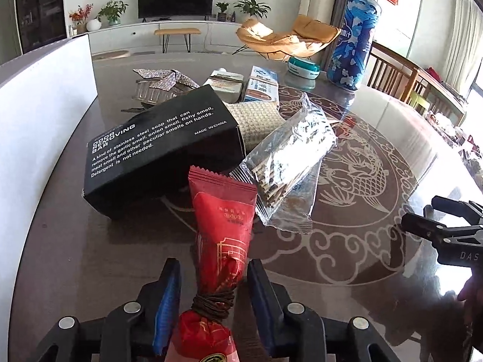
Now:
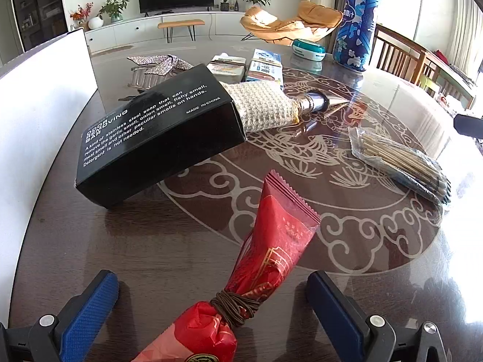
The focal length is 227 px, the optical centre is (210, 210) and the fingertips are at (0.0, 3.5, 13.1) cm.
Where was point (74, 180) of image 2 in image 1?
[80, 190]
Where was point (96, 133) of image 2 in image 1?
[103, 144]
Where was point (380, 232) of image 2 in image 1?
[364, 247]
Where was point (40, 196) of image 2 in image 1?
[41, 202]
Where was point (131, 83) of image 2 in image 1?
[135, 95]
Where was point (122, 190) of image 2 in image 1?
[127, 202]
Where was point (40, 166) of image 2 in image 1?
[42, 172]
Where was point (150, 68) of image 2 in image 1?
[155, 83]
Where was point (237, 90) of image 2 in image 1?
[237, 110]
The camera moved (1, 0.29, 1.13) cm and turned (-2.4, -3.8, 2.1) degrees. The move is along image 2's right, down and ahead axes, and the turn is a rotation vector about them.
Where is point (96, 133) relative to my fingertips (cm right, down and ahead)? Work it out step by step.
Match in image 1: (103, 144)
Lens distortion: too large to triangulate
Depth by eye ≈ 13.8 cm
Right of the camera ≈ -8.0 cm
Down from the camera ≈ -5.4 cm
From the fingertips = (right, down, depth) - fingertips = (-8.0, -5.4, 13.8) - (0.0, 3.5, 13.1) = (-8.0, -8.9, 0.7) cm
Would closing now pinch that exact spot? no
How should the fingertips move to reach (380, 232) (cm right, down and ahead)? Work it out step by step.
Match in image 1: (364, 247)
Lens distortion: too large to triangulate
Depth by eye ≈ 13.7 cm
Right of the camera ≈ 13.0 cm
Down from the camera ≈ 1.7 cm
From the fingertips = (right, down, depth) - fingertips = (13.0, 1.7, 13.7) - (0.0, 3.5, 13.1) = (13.0, -1.8, 0.6) cm
Would closing now pinch that exact spot? no
